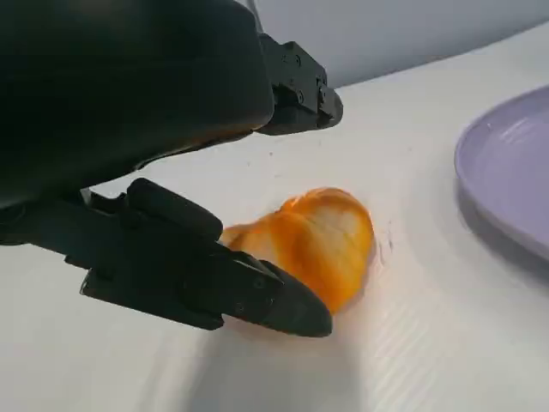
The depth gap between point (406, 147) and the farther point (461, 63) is 0.114 meters.
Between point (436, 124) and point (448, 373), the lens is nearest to point (448, 373).
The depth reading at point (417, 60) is 0.462 meters.
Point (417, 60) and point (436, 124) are 0.177 meters apart.
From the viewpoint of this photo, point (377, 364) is 0.167 meters away.
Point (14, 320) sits 0.292 meters from the camera.
